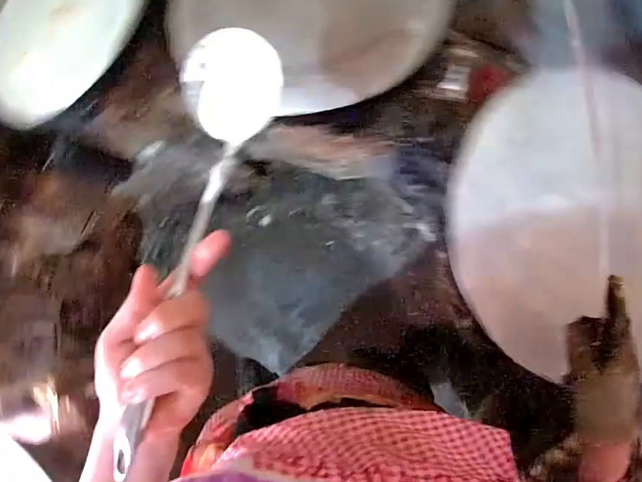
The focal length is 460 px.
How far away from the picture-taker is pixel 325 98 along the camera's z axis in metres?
0.550

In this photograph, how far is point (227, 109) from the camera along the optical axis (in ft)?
1.217

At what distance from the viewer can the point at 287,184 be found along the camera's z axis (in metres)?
1.384

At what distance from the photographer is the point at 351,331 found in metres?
1.327

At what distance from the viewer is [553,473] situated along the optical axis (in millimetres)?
543

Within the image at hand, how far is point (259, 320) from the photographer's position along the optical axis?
139.4cm

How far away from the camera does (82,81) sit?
60.8 centimetres

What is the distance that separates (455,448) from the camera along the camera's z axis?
34.3 centimetres

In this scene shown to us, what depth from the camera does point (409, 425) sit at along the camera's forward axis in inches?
14.61
